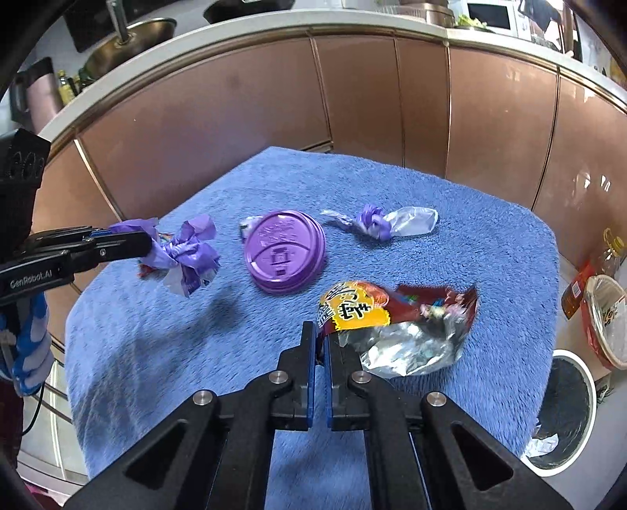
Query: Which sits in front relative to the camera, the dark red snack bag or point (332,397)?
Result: Point (332,397)
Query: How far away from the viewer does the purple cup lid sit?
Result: 9 in
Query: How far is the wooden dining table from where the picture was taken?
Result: There isn't a wooden dining table in this view.
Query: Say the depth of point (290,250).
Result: 9 in
